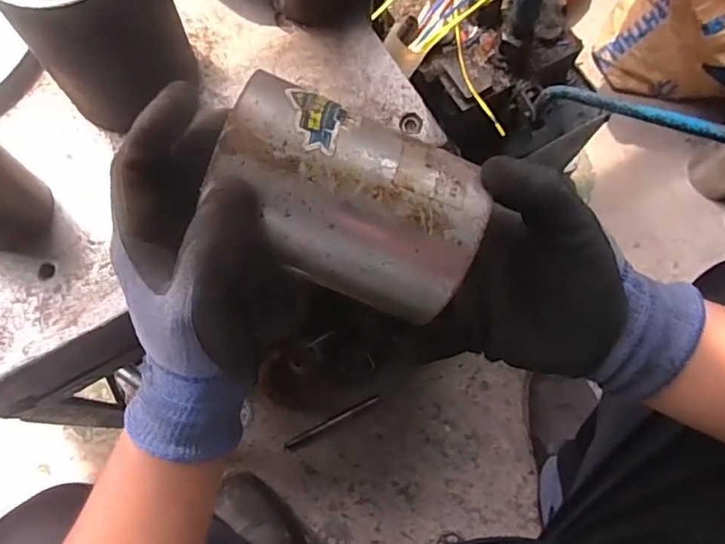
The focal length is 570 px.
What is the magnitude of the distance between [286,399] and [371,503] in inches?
7.55

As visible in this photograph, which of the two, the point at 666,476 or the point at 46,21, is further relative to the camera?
the point at 666,476

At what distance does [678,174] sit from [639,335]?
79.5cm

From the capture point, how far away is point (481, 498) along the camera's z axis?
2.715 feet

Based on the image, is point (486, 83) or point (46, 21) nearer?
point (46, 21)

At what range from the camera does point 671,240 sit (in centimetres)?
94.4

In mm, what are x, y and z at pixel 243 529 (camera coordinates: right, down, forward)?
(-160, 345, 750)

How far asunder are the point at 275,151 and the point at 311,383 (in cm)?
61.6

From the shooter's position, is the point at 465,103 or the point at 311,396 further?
the point at 311,396

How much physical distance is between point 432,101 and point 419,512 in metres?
0.564

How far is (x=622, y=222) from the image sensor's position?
3.161ft

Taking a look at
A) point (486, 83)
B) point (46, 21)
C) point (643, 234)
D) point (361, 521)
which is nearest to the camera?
point (46, 21)

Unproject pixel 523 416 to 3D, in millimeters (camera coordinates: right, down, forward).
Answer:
(237, 214, 854)

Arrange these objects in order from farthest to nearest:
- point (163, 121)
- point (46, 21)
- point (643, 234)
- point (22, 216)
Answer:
point (643, 234)
point (22, 216)
point (46, 21)
point (163, 121)

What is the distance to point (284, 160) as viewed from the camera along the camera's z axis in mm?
256

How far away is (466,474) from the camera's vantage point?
0.837 m

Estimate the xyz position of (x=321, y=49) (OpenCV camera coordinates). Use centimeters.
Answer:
(-3.7, -20.2, 51.0)

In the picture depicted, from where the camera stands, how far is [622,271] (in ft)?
1.009

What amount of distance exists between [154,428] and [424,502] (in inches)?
24.56

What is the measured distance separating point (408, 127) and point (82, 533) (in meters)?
0.382

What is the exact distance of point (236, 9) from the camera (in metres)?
0.515

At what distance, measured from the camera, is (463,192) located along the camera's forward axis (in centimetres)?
27.4

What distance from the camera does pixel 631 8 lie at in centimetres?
99.1
